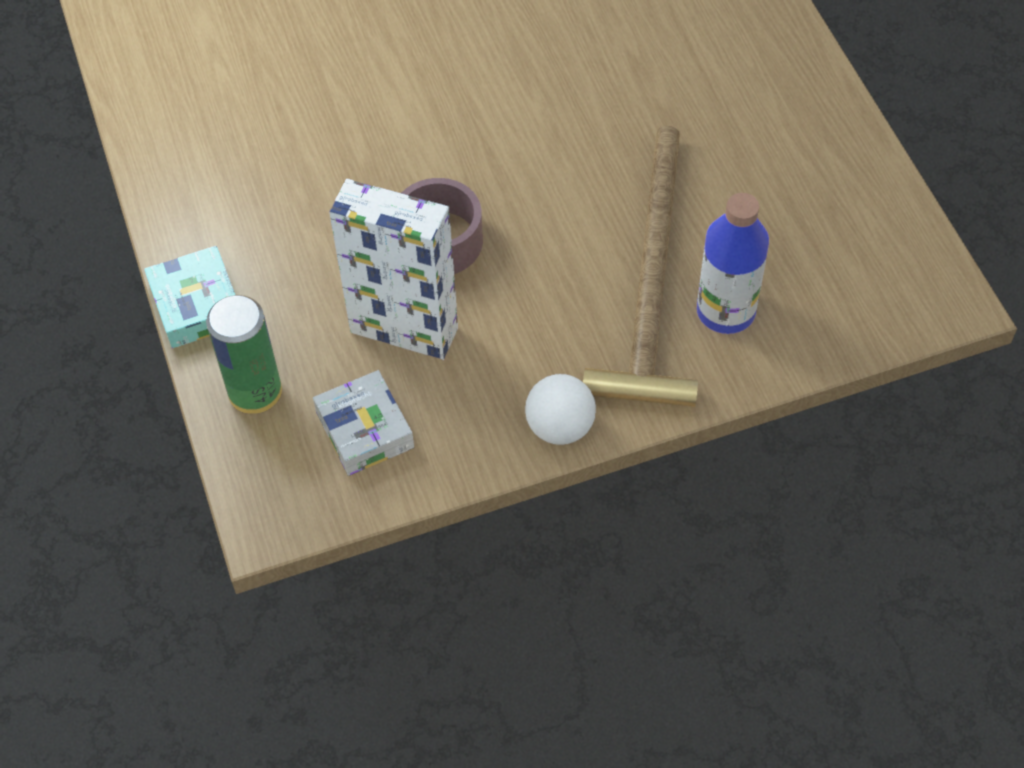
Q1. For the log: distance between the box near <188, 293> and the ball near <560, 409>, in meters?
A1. 0.40

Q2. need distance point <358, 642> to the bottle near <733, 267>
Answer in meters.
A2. 1.02

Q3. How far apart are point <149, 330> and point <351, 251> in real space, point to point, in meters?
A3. 1.18

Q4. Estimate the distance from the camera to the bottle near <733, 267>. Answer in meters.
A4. 1.59

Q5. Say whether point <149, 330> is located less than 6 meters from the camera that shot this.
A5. yes

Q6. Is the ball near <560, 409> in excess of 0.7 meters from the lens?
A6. yes

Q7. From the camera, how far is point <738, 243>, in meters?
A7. 1.57

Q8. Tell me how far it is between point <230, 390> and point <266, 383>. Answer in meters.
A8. 0.04

